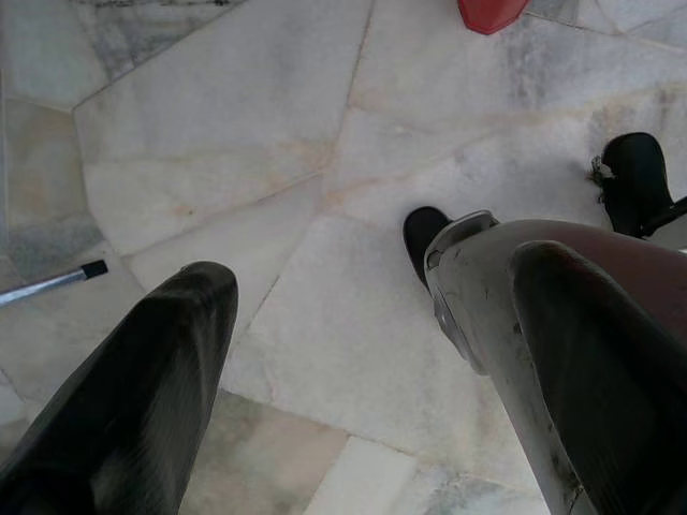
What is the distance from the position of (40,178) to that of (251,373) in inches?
16.96

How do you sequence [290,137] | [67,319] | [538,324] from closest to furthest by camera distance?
[538,324] → [290,137] → [67,319]

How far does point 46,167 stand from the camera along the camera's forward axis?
2.104 ft

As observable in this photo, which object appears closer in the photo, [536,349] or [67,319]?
[536,349]

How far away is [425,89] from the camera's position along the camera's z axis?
1.886 feet

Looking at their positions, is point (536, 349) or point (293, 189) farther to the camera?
point (293, 189)

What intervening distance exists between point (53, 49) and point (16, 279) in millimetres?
349

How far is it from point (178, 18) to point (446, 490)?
775mm

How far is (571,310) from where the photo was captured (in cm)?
7.7

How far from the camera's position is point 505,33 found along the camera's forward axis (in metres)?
0.558

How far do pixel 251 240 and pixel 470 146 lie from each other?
33.0cm

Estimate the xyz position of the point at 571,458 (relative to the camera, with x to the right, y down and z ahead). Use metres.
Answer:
(0.043, 0.039, 0.084)

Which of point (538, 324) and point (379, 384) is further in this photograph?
point (379, 384)

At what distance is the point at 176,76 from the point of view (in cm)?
60.0

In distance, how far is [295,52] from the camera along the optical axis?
580 mm

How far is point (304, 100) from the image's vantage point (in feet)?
1.932

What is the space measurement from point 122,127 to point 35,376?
0.429 metres

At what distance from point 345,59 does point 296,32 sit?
74 millimetres

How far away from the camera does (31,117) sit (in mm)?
632

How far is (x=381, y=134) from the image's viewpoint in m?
0.587

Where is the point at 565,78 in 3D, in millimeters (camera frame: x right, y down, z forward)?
(280, -234, 561)

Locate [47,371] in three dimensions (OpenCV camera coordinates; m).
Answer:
(-0.486, 0.181, 0.697)

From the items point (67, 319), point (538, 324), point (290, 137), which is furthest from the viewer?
point (67, 319)
